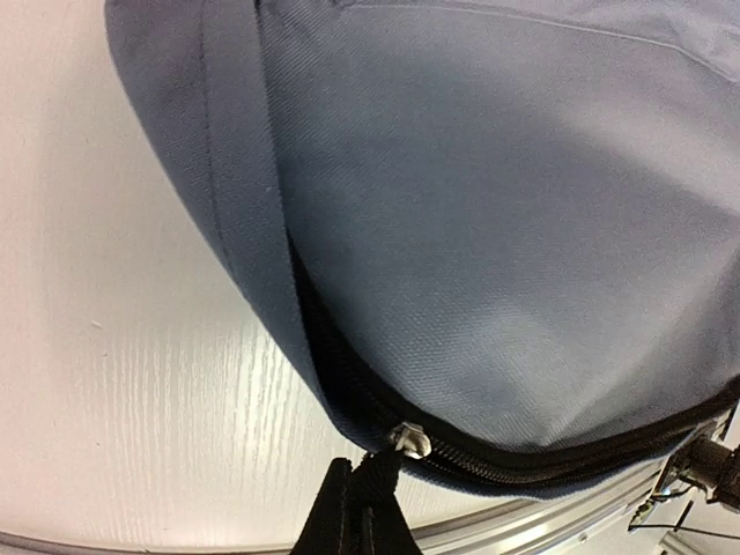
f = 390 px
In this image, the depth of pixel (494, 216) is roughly 159mm.
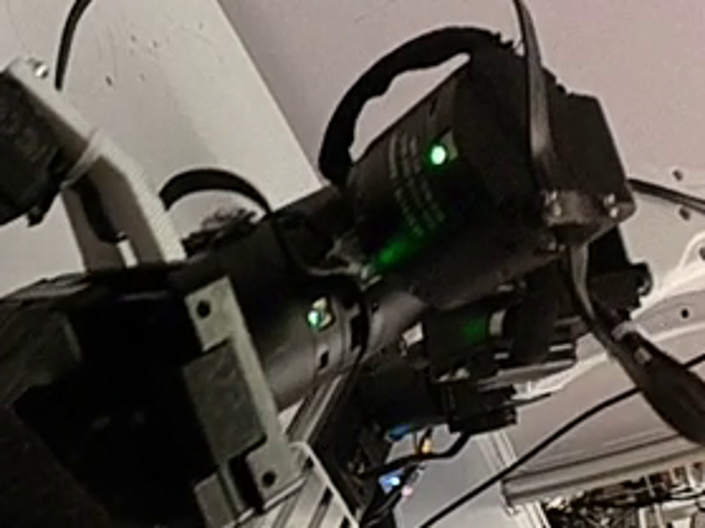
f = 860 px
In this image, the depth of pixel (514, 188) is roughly 206mm.
